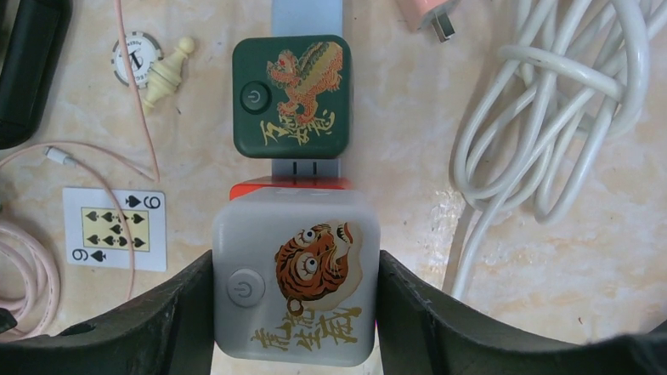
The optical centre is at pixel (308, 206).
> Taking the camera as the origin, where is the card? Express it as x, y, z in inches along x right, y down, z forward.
(-6.7, 1.1, 11.6)
